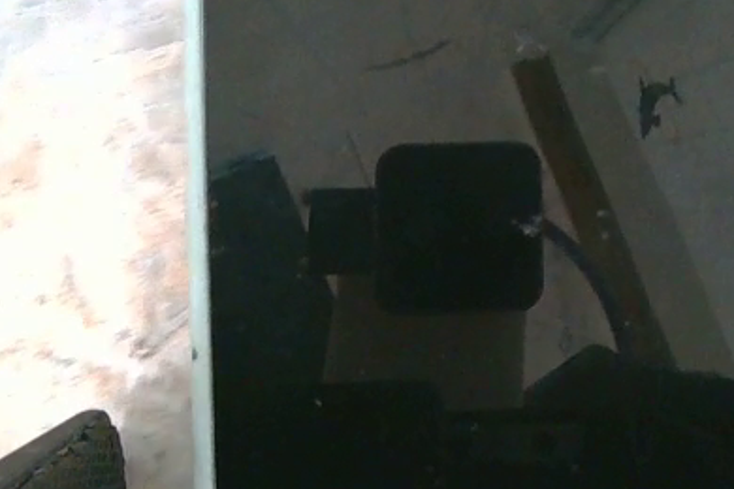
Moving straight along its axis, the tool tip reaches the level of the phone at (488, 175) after 22 millimetres.
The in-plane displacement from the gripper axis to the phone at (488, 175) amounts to 5 millimetres to the right and 29 millimetres up.
